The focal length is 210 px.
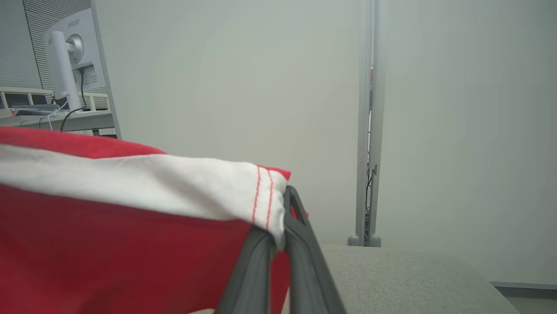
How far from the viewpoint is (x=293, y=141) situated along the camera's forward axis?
74.9cm

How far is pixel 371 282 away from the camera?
1.249 feet

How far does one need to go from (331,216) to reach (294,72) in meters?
0.513

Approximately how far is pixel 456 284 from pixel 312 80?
2.046 ft

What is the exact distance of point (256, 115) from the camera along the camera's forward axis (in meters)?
0.753

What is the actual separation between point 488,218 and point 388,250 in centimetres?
46.9

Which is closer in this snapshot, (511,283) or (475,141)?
(475,141)

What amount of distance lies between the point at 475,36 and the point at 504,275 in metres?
0.781

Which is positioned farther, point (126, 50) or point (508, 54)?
point (126, 50)

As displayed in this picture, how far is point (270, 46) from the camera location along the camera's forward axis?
2.253ft

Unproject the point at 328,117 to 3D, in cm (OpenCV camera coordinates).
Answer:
(16.7, -19.1, 70.4)

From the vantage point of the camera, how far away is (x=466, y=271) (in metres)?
0.409

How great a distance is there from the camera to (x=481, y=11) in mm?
537

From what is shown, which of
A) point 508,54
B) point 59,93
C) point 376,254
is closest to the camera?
point 376,254

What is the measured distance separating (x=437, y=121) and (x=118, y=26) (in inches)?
45.42

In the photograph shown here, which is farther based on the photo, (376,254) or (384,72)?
(384,72)

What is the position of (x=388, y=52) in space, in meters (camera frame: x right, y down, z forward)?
(0.325, -0.359, 0.617)

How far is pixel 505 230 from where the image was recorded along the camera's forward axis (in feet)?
2.181

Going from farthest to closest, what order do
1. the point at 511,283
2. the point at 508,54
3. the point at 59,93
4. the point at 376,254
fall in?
1. the point at 59,93
2. the point at 511,283
3. the point at 508,54
4. the point at 376,254

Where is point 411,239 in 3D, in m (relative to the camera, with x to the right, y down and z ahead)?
(0.471, 0.225, 0.745)

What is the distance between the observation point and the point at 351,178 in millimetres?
737

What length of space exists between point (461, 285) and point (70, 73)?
1.655 metres

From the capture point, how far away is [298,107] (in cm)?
71.6
